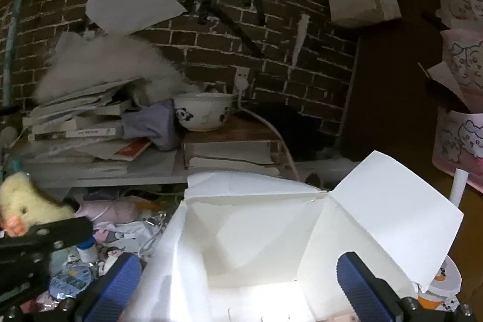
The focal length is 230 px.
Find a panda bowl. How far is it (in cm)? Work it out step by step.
Position in the image: (200, 112)
Edge pixels: (175, 113), (229, 110)
Apparent size = √((229 - 175)² + (113 - 110)²) = 54 px
Real size ≈ 9.5 cm
Depth = focal length × real size / apparent size = 230 × 9.5 / 54 = 40.5 cm
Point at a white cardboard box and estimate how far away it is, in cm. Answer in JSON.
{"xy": [245, 258], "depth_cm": 25.9}
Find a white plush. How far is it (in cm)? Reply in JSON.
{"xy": [105, 59], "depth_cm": 39.8}
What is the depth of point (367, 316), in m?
0.072
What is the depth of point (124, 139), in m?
0.398
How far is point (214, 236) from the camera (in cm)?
23.7
